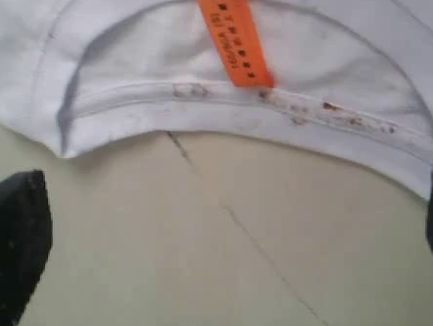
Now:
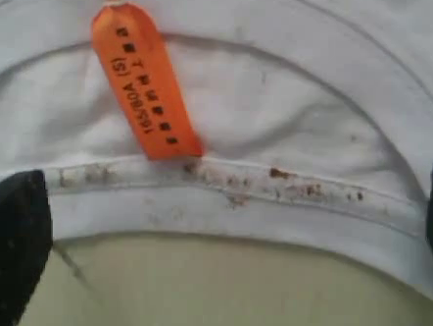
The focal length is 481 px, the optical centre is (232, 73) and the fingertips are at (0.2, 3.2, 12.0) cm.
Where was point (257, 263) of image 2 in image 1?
[309, 166]
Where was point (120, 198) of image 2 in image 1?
[215, 109]
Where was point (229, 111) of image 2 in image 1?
[295, 57]
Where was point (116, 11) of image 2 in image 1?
out of view
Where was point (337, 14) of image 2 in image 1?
out of view
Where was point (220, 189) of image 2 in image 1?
[286, 112]
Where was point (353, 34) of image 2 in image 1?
[395, 9]
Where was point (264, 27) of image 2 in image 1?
out of view
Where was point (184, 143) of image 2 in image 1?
[260, 78]
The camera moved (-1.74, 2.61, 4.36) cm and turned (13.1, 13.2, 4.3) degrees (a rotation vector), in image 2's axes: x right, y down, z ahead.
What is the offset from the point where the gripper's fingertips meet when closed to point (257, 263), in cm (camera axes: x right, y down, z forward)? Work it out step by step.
Match in image 1: (309, 166)
Lens distortion: small
Without the rotation = (309, 166) rotated by (-13.1, -13.2, -4.3) degrees = (210, 284)
Disparity in x = 210 − 257 = -47 px
Pixels from centre = 210 − 232 = -22 px
Depth = (focal length × move right − pixels from centre × move ahead) / disparity = (481 × (-1.74) − (-22) × 4.36) / (-47) = (-836.94 − (-95.92)) / (-47) = -741.02 / (-47) = 15.8 cm
Right of the camera = (x − centre x) × depth / focal length = (257 − 232) × 15.8 / 481 = 0.8 cm
Down from the camera = (y − centre y) × depth / focal length = (263 − 73) × 15.8 / 481 = 6.2 cm
Offset = (right, down, depth) − fingertips = (0.8, 6.2, 15.8) − (0.2, 3.2, 12.0) = (0.6, 3.0, 3.8) cm
If I closed now, would that point be between the fingertips? no
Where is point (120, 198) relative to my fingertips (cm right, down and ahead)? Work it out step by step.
Match in image 1: (215, 109)
Lens distortion: small
Without the rotation = (215, 109) rotated by (-13.1, -13.2, -4.3) degrees = (105, 233)
Disparity in y = 233 − 198 = 35 px
Pixels from centre = 233 − 73 = 160 px
Depth = (focal length × move down − pixels from centre × move ahead) / disparity = (481 × 2.61 − 160 × 4.36) / 35 = (1255.41 − 697.6) / 35 = 557.81 / 35 = 15.9 cm
Right of the camera = (x − centre x) × depth / focal length = (120 − 232) × 15.9 / 481 = -3.7 cm
Down from the camera = (y − centre y) × depth / focal length = (198 − 73) × 15.9 / 481 = 4.1 cm
Offset = (right, down, depth) − fingertips = (-3.7, 4.1, 15.9) − (0.2, 3.2, 12.0) = (-3.9, 0.9, 3.9) cm
If I closed now, would that point be between the fingertips? no
